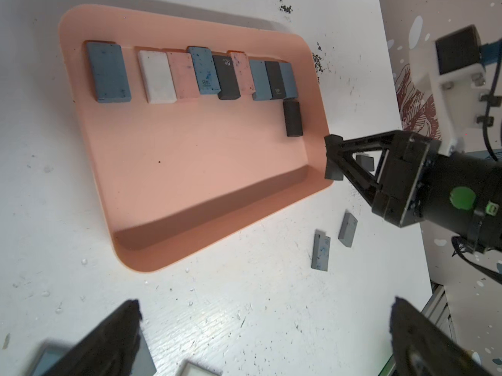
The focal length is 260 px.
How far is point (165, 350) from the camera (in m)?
0.225
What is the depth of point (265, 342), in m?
0.291
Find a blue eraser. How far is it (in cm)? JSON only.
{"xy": [202, 59], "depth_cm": 26.7}
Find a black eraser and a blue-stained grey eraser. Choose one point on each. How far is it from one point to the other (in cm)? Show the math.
Black eraser: at (292, 108), depth ≈ 34.6 cm
Blue-stained grey eraser: at (106, 53), depth ≈ 21.1 cm
Offset in the image plane ≈ 16.8 cm
Depth offset = 34.6 - 21.1 = 13.5 cm
Total distance = √(offset in the image plane² + depth offset²) = √(16.8² + 13.5²) = 21.6 cm
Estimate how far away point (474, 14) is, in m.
0.519
